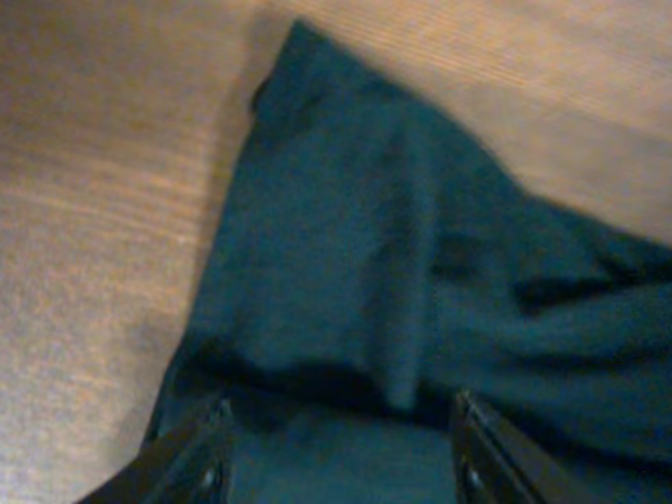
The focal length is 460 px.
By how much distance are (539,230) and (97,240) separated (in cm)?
17.7

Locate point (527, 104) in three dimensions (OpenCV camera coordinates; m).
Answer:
(0.085, -0.065, 0.199)

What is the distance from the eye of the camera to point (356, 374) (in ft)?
0.589

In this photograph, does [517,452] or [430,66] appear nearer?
[517,452]

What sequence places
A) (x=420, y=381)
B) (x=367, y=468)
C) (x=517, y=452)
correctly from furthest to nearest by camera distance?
1. (x=420, y=381)
2. (x=367, y=468)
3. (x=517, y=452)

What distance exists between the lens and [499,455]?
6.6cm

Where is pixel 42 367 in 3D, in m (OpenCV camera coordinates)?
(-0.108, 0.043, 0.168)

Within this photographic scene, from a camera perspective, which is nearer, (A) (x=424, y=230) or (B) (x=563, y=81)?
(A) (x=424, y=230)

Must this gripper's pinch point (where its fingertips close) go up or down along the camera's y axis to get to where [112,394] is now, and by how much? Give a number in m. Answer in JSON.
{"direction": "down", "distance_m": 0.020}

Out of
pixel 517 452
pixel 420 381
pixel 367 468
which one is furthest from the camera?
pixel 420 381

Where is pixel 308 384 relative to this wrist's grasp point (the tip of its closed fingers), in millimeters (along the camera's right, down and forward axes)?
(-12, 18, 84)

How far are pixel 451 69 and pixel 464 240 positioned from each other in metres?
0.074

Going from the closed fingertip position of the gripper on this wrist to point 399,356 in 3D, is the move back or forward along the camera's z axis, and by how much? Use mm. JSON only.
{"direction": "forward", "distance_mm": 80}

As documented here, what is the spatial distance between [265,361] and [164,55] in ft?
0.413

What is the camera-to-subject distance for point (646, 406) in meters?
0.195

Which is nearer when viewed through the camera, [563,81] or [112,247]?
[112,247]

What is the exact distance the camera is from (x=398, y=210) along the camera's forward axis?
17.6 cm

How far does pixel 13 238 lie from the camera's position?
0.168 meters

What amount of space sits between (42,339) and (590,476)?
0.743 feet

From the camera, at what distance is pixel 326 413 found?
164 millimetres

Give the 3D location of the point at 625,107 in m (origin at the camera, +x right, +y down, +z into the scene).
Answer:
(0.134, -0.067, 0.206)

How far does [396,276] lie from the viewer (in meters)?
0.177

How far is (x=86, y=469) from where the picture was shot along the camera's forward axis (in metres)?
0.169

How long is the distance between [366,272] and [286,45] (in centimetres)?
9.4

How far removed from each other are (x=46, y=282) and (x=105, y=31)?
0.098m

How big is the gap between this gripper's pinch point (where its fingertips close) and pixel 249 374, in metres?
0.089

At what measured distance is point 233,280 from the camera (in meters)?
0.176
